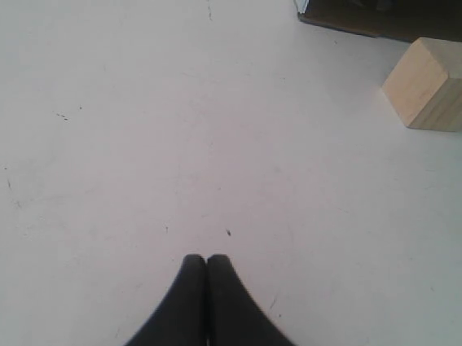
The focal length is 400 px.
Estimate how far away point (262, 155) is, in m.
0.35
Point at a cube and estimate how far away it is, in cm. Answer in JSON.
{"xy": [428, 83], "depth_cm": 40.2}
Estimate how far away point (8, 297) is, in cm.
21.8
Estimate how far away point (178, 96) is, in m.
0.38
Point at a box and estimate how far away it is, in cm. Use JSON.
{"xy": [365, 20], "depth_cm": 53.7}
